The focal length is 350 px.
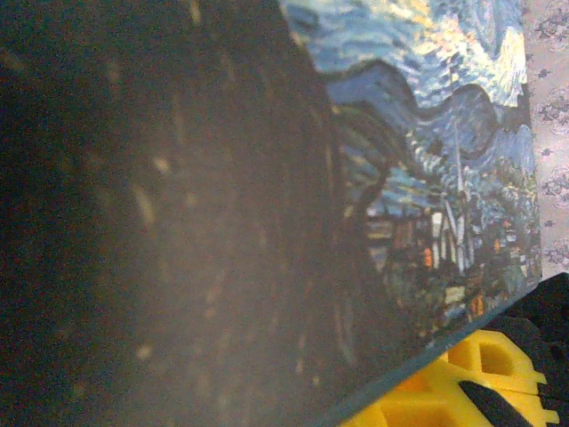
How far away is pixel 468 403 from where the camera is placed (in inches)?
2.21

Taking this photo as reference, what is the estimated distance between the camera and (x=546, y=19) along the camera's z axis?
455 millimetres

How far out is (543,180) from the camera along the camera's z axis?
0.504 m

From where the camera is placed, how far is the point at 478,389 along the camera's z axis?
0.195 ft
